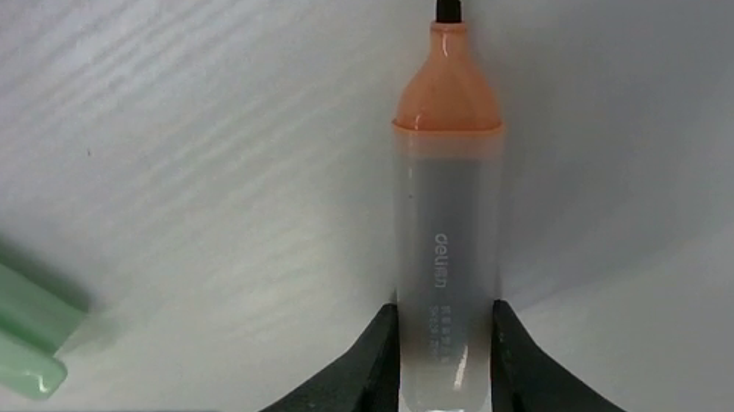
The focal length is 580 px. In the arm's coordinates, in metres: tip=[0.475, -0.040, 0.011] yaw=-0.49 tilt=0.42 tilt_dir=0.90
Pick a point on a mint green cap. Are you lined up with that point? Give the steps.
Mint green cap: at (21, 324)
Where the gripper would land: (443, 314)
Offset right in the picture ≈ -0.098 m
Offset up in the picture ≈ 0.008 m
Picture right, in the arm's axes = (cos(yaw), sin(yaw)) = (cos(-0.49), sin(-0.49)) = (0.882, -0.471)
Picture up, in the arm's axes = (-sin(yaw), cos(yaw)) = (0.471, 0.882)
Move = offset right × picture right + offset up × picture up = -0.098 × (0.882, -0.471) + 0.008 × (0.471, 0.882) = (-0.083, 0.053) m
Target = tip + move = (0.475, -0.040) + (-0.083, 0.053) = (0.392, 0.013) m
Distance to move = √((-0.083)² + 0.053²) = 0.098 m
Lined up (within 0.02 m)? 0.098 ≥ 0.02, so no
